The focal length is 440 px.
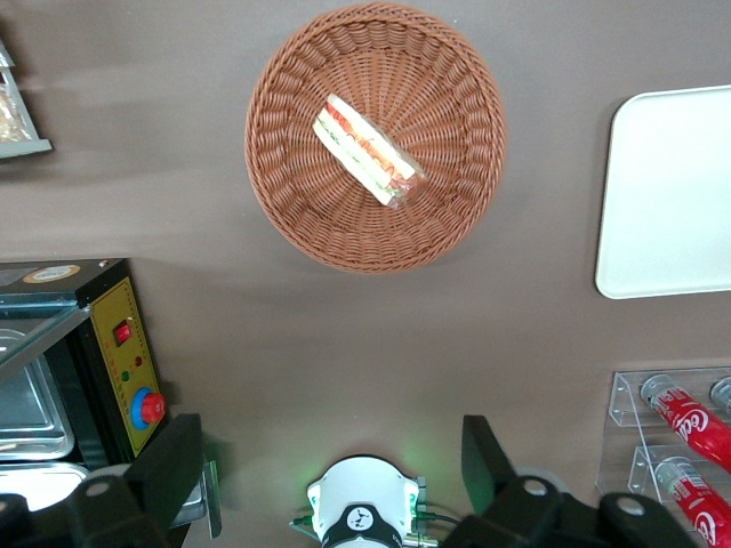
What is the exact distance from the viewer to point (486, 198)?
1.701 ft

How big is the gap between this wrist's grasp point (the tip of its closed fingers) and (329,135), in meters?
0.393

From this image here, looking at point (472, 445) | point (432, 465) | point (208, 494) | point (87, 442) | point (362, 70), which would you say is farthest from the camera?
point (432, 465)

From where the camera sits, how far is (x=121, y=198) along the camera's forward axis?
0.579 metres

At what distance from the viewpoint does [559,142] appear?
547 millimetres

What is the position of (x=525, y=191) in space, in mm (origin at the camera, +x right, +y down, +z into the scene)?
(203, -114, 570)

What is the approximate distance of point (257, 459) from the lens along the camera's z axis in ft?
2.434

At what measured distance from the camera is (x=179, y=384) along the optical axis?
0.687 m

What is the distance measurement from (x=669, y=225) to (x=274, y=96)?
0.528 metres

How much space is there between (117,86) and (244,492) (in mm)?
657

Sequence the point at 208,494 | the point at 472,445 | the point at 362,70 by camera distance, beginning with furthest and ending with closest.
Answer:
the point at 208,494 > the point at 362,70 > the point at 472,445

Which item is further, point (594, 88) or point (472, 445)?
point (594, 88)

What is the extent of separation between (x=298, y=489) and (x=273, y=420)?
0.497 ft

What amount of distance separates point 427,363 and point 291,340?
0.676 feet

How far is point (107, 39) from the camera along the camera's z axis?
51.0 cm

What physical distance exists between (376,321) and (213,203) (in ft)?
0.904

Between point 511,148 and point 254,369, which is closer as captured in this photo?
point 511,148

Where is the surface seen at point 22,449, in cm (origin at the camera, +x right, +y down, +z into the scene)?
(-43.8, 21.4, 55.8)

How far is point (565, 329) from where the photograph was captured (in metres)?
0.643

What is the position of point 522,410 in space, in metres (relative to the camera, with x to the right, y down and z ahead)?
(0.243, 0.206, 0.698)

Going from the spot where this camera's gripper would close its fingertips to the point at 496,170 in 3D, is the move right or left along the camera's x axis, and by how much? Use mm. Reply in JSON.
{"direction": "right", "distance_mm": 158}

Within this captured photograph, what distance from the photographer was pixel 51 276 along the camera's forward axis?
1.783 feet

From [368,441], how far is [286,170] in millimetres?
449

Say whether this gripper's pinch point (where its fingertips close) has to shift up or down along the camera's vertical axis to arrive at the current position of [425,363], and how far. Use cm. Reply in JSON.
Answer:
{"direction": "down", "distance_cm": 7.4}

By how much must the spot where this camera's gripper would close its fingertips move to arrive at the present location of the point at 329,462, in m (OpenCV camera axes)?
(-0.054, 0.257, 0.583)

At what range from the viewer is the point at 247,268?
2.014 ft

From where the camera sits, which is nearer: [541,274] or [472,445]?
[472,445]
